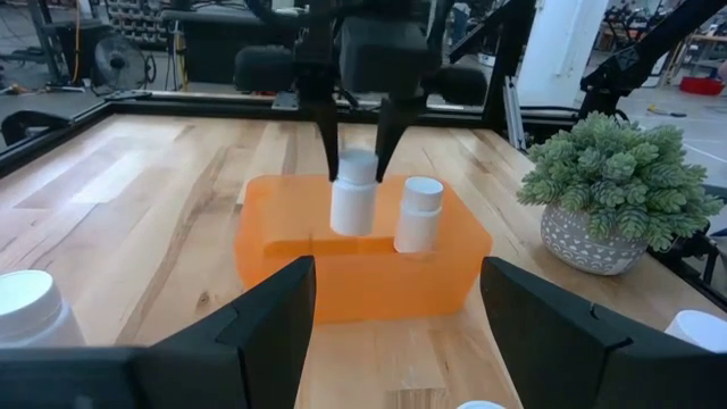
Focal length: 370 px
What vertical jog, in the tool frame, puts the fingertips in line with the basket at (x=364, y=273) (mm)? Answer: Down 76 mm.
Relative to where the hand is now, is the basket at (x=364, y=273) left or right? Answer: Left.
Please tell me the depth of the basket at (x=364, y=273) as seen from the camera. Report lengths in mm. Answer: 260 mm.
